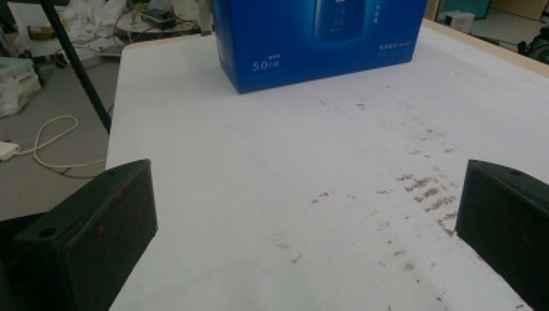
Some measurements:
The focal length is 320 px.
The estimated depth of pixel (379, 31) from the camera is 42.2 centimeters.
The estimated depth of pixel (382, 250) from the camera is 21.8 centimeters.
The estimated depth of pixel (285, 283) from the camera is 20.8 centimeters.
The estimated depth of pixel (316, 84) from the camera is 42.4 centimeters.
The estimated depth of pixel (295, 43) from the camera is 39.9 centimeters.
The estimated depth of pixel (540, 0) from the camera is 260.2 centimeters.
